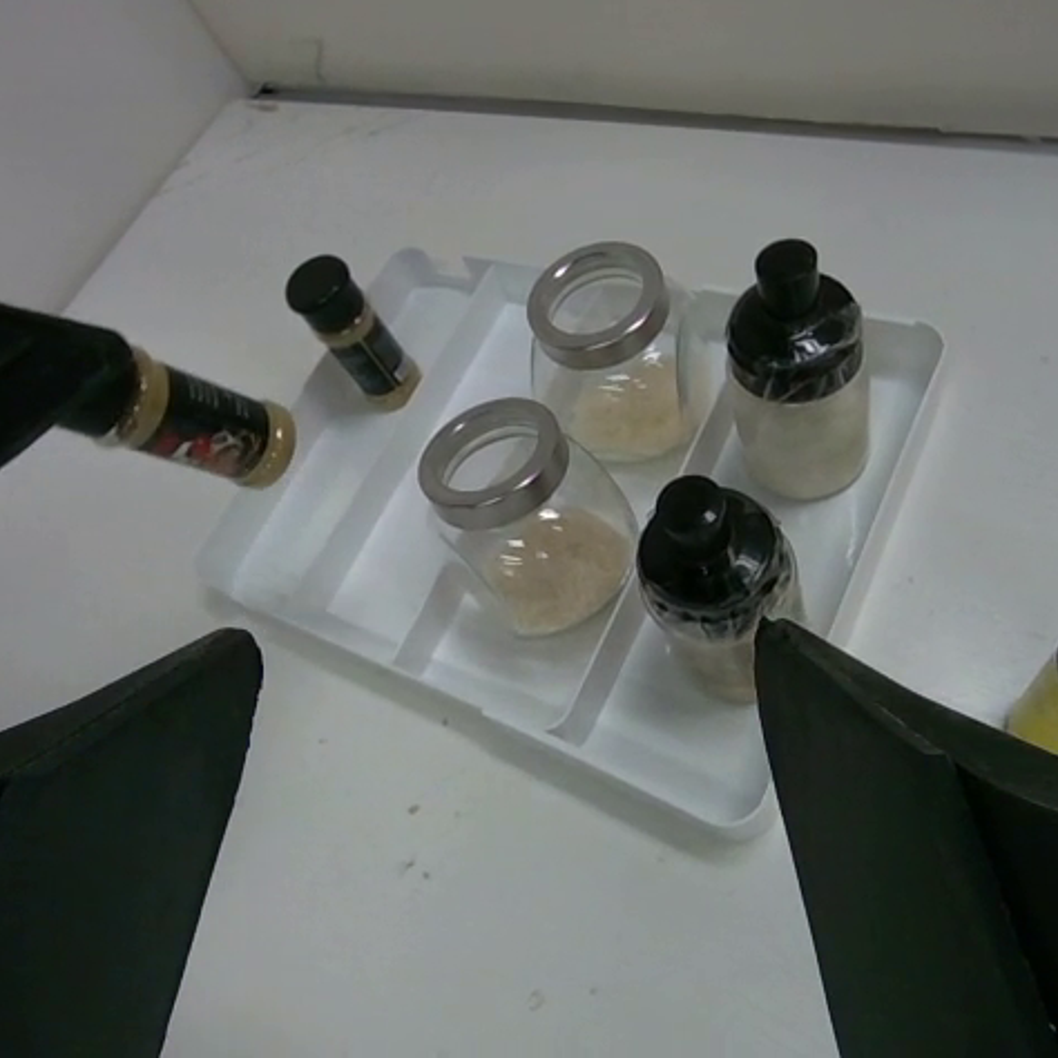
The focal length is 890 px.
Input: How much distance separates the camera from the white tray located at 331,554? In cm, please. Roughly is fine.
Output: 53
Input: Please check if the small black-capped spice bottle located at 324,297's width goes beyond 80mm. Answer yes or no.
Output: no
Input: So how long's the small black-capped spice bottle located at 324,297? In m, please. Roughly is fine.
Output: 0.11
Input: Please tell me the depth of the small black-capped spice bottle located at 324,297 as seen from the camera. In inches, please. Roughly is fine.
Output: 19
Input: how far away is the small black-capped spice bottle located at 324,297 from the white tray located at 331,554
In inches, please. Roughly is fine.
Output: 6
